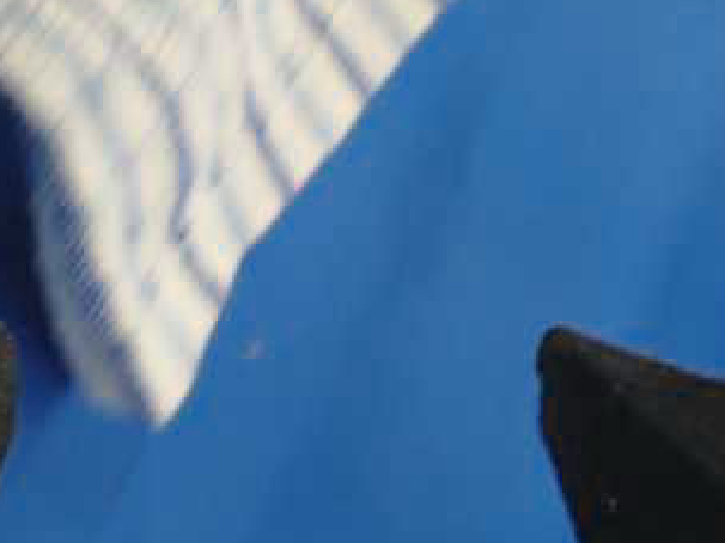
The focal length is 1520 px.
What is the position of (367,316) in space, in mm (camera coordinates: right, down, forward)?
(1, 8, 270)

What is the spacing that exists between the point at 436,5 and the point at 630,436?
0.159 m

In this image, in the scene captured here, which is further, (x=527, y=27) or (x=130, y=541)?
(x=527, y=27)

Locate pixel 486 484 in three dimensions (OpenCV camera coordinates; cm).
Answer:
(2.3, 4.0, 28.4)

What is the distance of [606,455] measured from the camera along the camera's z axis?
0.470 feet

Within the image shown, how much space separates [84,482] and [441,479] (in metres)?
0.073

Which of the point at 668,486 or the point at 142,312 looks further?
the point at 142,312

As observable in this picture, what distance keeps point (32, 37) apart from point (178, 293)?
0.046 m

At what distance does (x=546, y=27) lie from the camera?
30.3 cm

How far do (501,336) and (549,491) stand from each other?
0.032 m

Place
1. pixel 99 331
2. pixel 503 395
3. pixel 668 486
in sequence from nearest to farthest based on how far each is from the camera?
pixel 668 486 → pixel 99 331 → pixel 503 395

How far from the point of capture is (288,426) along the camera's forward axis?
257mm

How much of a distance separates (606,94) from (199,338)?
0.365 feet

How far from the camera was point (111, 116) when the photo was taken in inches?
9.17

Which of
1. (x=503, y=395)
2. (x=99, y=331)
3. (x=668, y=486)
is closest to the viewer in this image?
(x=668, y=486)

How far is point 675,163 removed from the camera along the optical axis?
324 mm

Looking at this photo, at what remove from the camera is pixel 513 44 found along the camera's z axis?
0.975ft

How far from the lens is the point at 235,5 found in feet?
0.820

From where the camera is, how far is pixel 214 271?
0.249 m

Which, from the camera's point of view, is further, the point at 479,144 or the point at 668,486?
the point at 479,144

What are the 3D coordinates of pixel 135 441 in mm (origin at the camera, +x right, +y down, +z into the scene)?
(-36, 27, 239)

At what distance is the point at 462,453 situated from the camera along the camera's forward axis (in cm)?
28.1
